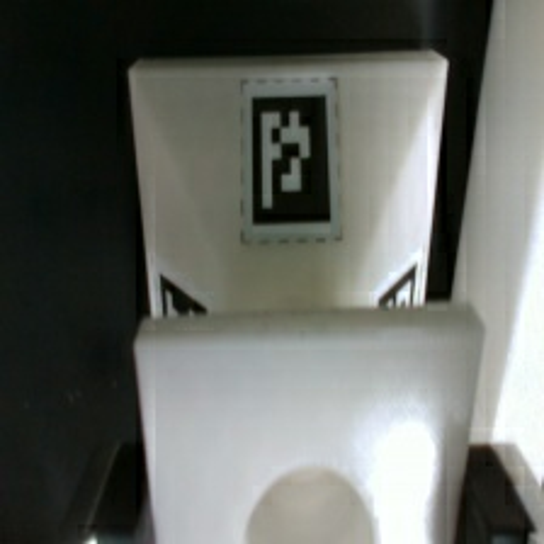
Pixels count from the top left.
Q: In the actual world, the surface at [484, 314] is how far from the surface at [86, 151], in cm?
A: 12.2
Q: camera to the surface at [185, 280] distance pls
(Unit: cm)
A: 9.0
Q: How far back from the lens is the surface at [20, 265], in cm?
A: 12.0
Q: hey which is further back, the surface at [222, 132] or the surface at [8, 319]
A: surface at [8, 319]
